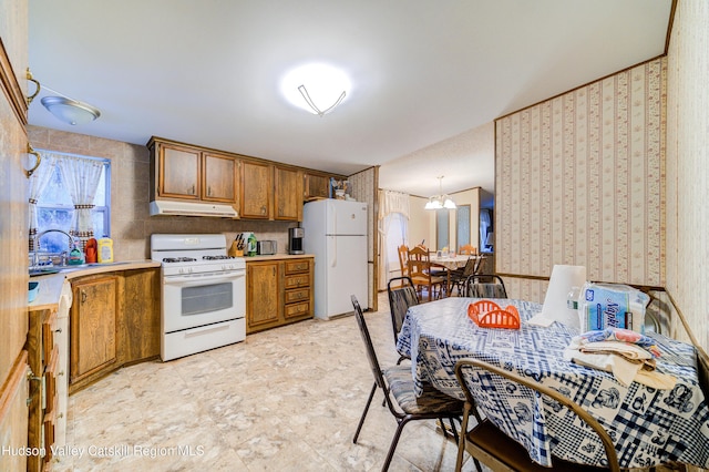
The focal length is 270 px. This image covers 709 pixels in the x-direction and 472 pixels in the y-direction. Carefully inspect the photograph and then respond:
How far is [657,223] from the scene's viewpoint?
1814mm

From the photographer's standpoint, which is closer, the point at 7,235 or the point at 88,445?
the point at 7,235

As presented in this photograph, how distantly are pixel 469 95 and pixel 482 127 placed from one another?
1031 millimetres

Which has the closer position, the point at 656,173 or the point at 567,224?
the point at 656,173

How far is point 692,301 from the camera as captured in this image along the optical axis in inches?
43.9

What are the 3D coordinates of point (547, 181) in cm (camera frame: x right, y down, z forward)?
(167, -47, 233)

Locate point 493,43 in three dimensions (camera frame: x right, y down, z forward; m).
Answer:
(0.81, -1.12, 1.58)

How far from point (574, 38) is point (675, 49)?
514 mm

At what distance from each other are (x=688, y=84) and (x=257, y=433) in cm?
287

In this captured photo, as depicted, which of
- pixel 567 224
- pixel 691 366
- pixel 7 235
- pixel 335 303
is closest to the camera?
pixel 7 235

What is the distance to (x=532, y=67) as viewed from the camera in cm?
181

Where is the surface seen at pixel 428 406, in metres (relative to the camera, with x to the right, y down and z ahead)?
(0.33, 0.76, 1.21)

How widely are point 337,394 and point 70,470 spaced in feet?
4.93

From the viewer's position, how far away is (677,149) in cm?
144

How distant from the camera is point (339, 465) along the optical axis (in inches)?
56.0

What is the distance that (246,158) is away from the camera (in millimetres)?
3594

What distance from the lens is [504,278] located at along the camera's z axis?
2.64 meters

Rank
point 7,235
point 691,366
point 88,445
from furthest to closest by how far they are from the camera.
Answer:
point 88,445, point 691,366, point 7,235

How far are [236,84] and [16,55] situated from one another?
4.60 ft

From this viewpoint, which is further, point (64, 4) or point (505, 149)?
point (505, 149)

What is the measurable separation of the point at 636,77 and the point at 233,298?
3.98m

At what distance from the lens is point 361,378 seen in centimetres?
231

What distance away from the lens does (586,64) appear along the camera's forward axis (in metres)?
1.82
